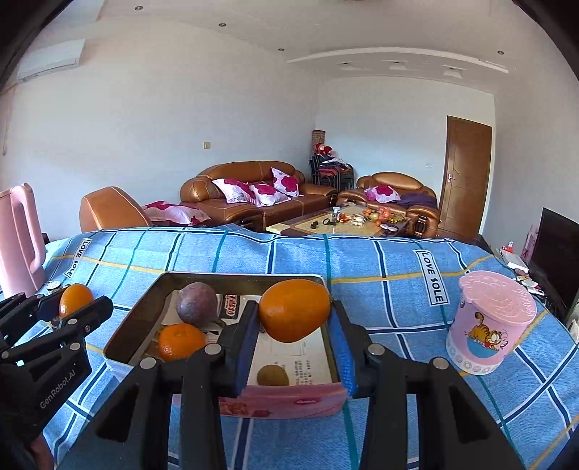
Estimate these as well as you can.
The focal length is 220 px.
Prompt: Is the brown kiwi-like fruit at (272, 375) more distant from the camera than 8 centimeters?
Options: Yes | No
Response: Yes

Prompt: Is the purple passion fruit at (197, 304) more distant from the camera than 9.9 centimeters?
Options: Yes | No
Response: Yes

Prompt: Is point (288, 73) more distant from the camera than 580 centimeters?
Options: No | Yes
Response: No

Prompt: Is point (427, 87) more distant from the camera than 100 centimeters?
Options: No | Yes
Response: Yes

Prompt: Is point (429, 314) more distant from the camera than 10 centimeters?
Options: No | Yes
Response: Yes

